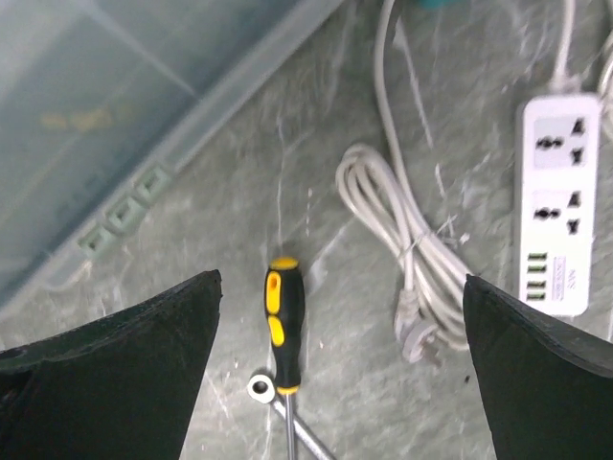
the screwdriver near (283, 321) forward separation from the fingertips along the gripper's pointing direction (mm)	58
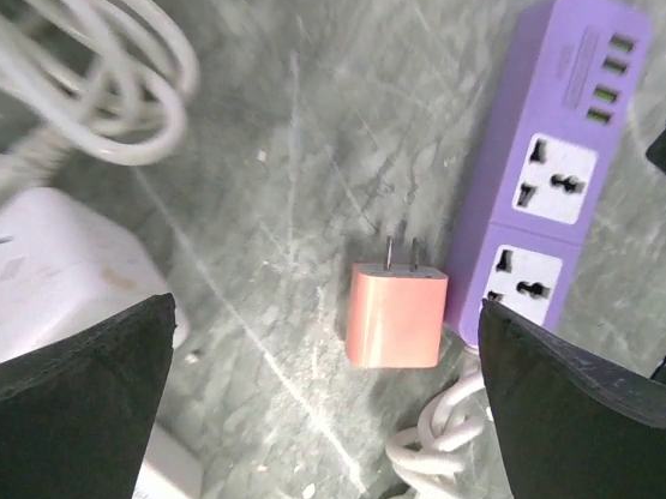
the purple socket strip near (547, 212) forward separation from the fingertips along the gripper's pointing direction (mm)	76
